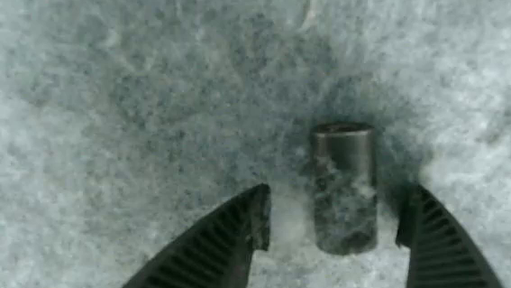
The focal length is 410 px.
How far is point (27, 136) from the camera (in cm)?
13.2
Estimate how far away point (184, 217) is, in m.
0.130
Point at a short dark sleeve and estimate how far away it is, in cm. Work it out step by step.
Pixel: (343, 187)
Endpoints: (344, 122), (345, 253)
Size in the image = √((345 - 344)² + (253 - 122)²) = 131 px
Actual size ≈ 3.7 cm
Distance = focal length × actual size / size in the image = 410 × 3.7 / 131 = 11.6 cm
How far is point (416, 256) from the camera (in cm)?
9.5
